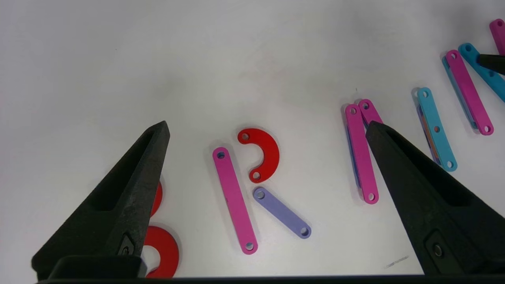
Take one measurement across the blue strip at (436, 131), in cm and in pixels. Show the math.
Real size ~ 11.9 cm
Endpoints: (421, 88), (450, 171)
Apparent size = sqrt((450 - 421)**2 + (171 - 88)**2) = 88 px
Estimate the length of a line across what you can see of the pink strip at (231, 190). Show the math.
Real size ~ 13.2 cm
Endpoints: (218, 147), (251, 253)
Apparent size = sqrt((251 - 218)**2 + (253 - 147)**2) = 111 px
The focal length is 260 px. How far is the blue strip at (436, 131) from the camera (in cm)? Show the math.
Depth = focal length * real size / apparent size = 260 * 11.9 / 88 = 35.2 cm
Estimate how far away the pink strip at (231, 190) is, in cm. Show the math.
Depth = focal length * real size / apparent size = 260 * 13.2 / 111 = 30.9 cm
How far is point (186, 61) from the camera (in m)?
0.32
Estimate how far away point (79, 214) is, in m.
0.07
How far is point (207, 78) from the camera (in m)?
0.32
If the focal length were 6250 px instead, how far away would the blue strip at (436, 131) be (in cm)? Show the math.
Depth = focal length * real size / apparent size = 6250 * 11.9 / 88 = 845.2 cm
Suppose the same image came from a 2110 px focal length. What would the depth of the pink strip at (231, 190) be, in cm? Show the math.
Depth = focal length * real size / apparent size = 2110 * 13.2 / 111 = 250.9 cm
